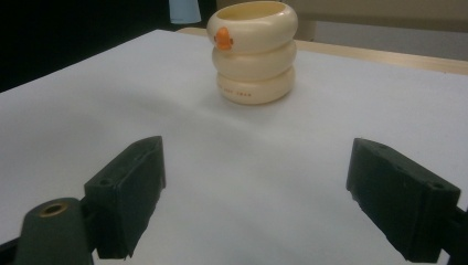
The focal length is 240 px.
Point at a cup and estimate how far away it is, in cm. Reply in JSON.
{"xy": [254, 52], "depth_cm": 25.6}
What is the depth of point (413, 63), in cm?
39.0
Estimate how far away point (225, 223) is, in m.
0.185
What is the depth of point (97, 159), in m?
0.254
